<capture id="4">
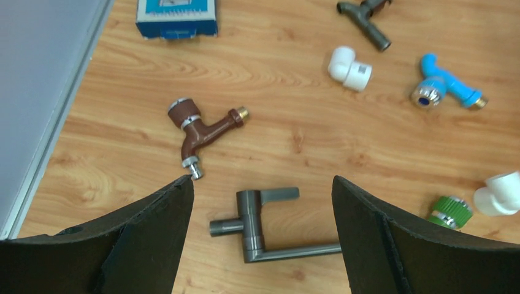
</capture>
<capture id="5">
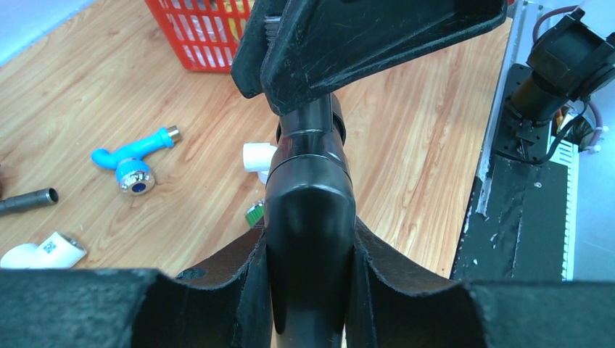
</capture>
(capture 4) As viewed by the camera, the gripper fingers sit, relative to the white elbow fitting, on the left.
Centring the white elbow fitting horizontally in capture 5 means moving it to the right.
